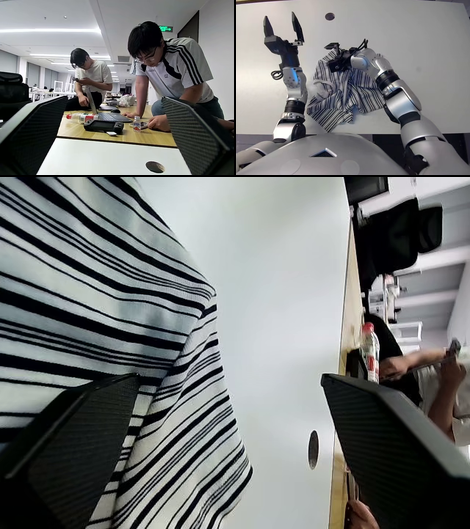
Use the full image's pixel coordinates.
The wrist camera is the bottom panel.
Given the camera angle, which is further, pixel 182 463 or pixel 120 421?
pixel 182 463

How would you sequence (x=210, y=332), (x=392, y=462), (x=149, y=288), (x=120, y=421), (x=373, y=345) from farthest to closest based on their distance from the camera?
(x=373, y=345) > (x=210, y=332) > (x=149, y=288) > (x=120, y=421) > (x=392, y=462)

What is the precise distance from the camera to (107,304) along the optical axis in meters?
0.090

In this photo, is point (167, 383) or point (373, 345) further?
point (373, 345)

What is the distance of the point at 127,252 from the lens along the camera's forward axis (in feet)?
0.315

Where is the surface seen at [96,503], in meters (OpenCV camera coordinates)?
(-0.044, 0.044, 0.071)

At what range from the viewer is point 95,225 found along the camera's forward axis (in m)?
0.086

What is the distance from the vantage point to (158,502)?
0.104 meters

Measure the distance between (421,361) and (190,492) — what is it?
4.350 ft

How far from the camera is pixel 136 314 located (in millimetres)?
97

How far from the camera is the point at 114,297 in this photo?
9.2cm

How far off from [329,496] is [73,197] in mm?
447

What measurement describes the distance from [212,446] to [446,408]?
1.316 metres

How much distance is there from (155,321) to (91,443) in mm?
57

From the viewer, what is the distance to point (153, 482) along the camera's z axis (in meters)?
0.102

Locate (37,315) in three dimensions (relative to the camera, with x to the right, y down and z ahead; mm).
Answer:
(-63, -16, 71)

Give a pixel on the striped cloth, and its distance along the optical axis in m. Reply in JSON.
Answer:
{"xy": [88, 309], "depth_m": 0.084}

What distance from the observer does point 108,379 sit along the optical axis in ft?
0.273
